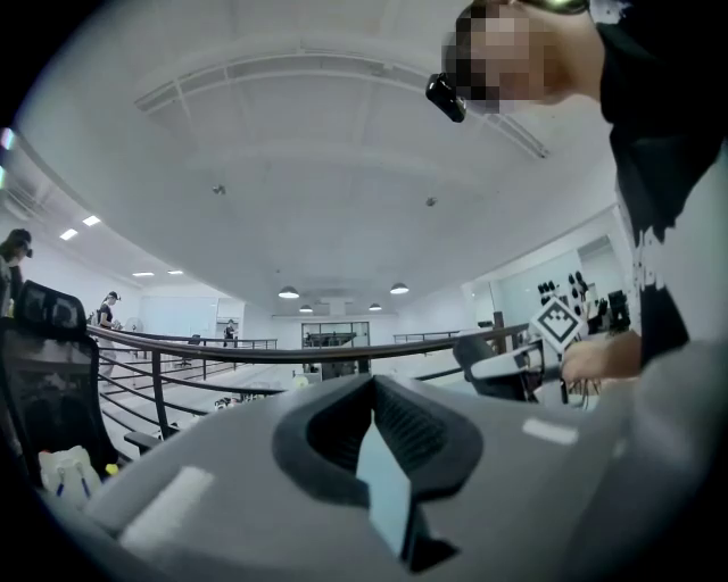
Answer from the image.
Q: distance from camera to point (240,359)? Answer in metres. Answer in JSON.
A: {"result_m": 0.79}
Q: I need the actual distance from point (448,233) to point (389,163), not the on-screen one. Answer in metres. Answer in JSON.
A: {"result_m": 2.76}
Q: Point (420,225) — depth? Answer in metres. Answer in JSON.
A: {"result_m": 4.10}
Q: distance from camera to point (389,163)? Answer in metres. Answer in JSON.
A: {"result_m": 2.45}
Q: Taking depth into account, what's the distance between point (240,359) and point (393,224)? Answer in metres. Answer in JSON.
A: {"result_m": 4.04}
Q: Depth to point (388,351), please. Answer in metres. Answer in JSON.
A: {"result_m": 0.97}
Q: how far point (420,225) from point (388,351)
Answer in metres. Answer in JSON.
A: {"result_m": 3.89}
